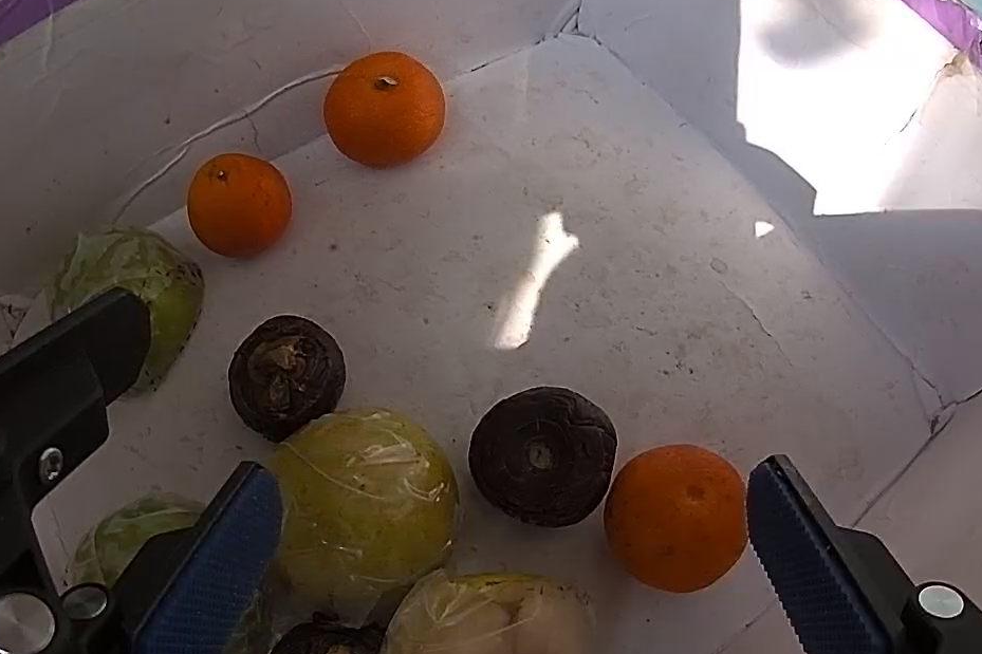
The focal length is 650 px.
Measuring horizontal pixel position from the image's left edge, is the orange at pixel column 673, row 503 nearer to that edge than the green fruit at pixel column 368, row 484? no
Is a rightward move in the image the correct choice for getting from the dark fruit at pixel column 544, row 446 to the green fruit at pixel column 368, row 484? no
If one arm comes in from the left edge of the photo and another from the right, which arm is nearer to the orange at pixel column 673, row 503, right or left? right
